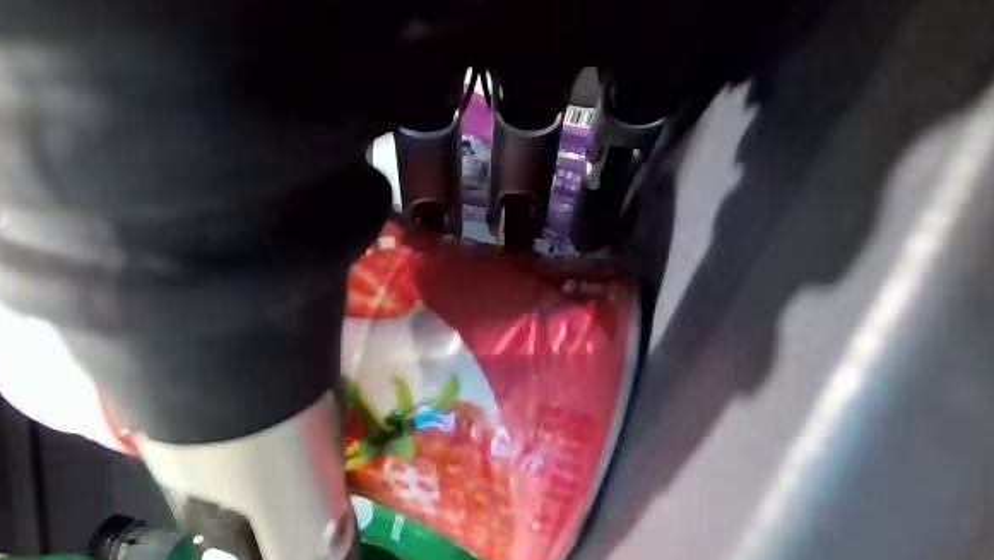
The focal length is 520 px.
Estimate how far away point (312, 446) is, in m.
0.076
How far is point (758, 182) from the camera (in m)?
0.064
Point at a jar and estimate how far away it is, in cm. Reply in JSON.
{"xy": [500, 386], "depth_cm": 8.7}
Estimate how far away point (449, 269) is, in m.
0.094
